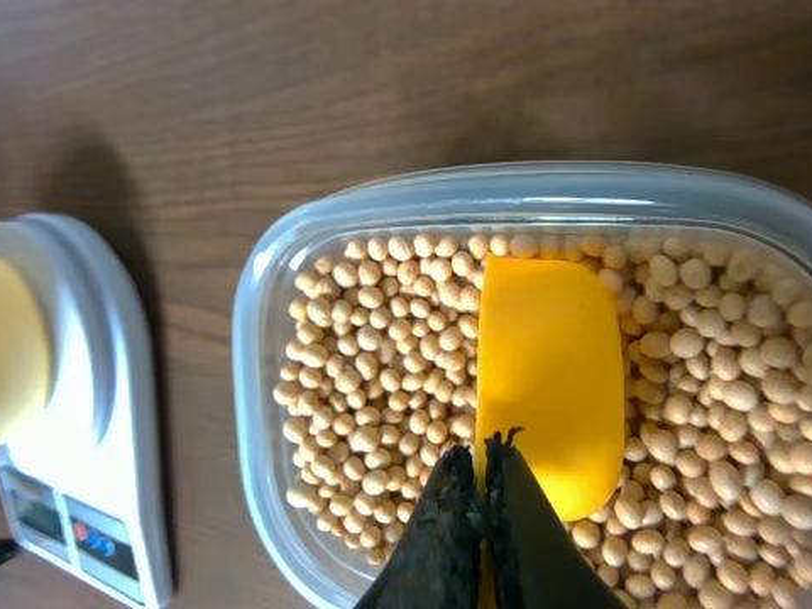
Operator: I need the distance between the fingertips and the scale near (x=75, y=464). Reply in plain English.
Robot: 30.4 centimetres in a straight line.
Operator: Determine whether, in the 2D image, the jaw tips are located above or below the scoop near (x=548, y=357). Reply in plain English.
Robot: The jaw tips appear below the scoop near (x=548, y=357) in the 2D image.
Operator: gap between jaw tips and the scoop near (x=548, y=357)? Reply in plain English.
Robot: 3.4 centimetres.
